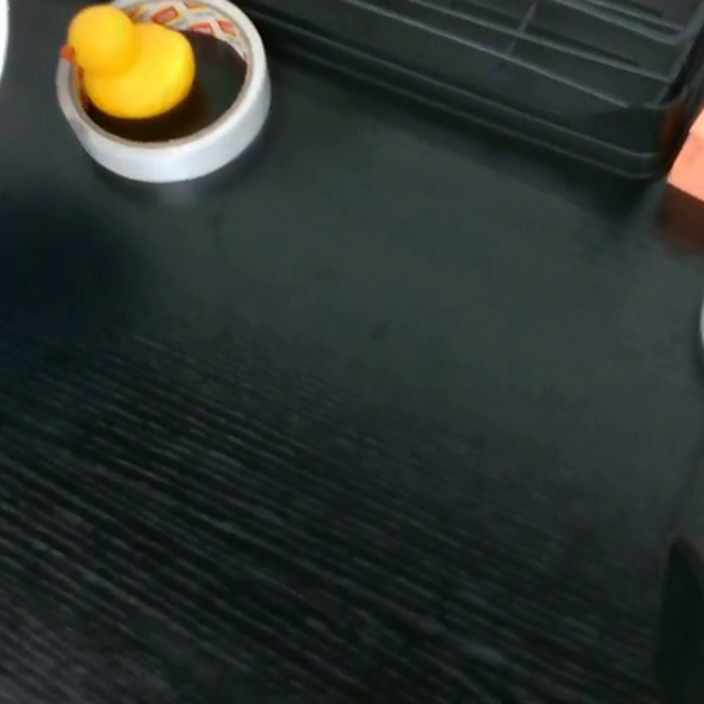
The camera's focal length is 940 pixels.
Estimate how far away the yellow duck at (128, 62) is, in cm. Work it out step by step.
True size ~ 4.4 cm
Edges: (109, 113), (144, 22)
Size in pixels = sqrt((144 - 109)**2 + (113 - 22)**2) = 97 px
Depth = focal length * true size / size in pixels = 940 * 4.4 / 97 = 42.6 cm
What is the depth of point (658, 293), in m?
0.387
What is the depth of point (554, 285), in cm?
39.0
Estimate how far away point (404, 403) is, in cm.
37.3
